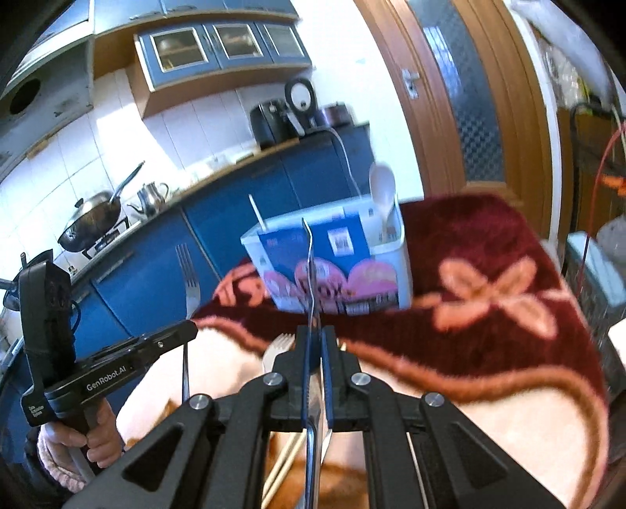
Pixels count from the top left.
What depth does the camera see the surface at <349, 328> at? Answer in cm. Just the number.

25.5

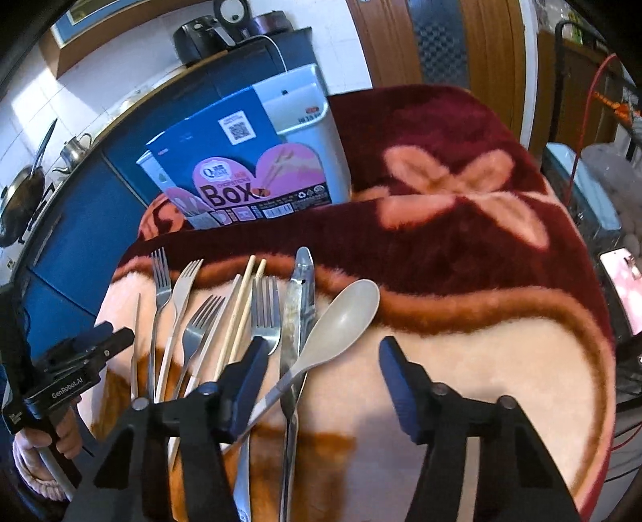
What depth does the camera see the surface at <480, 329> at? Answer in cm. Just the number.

11.7

